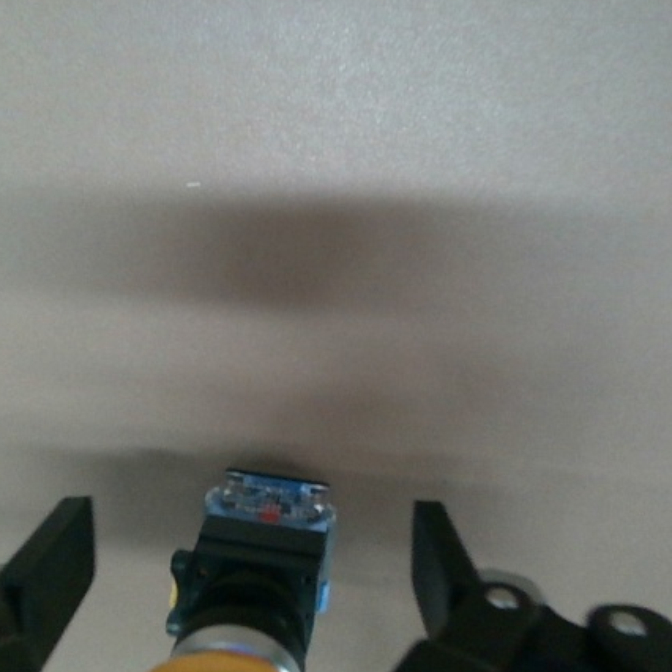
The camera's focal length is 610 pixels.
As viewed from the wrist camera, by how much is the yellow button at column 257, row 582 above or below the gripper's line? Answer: 4 mm down
